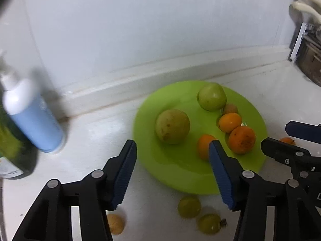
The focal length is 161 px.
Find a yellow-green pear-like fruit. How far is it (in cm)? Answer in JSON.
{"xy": [172, 126], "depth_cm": 21.0}
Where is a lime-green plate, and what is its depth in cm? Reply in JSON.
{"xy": [174, 168], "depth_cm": 20.2}
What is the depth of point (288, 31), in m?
0.409
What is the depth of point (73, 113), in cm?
27.2
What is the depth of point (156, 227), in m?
0.154
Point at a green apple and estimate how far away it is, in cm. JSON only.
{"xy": [212, 96], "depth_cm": 26.3}
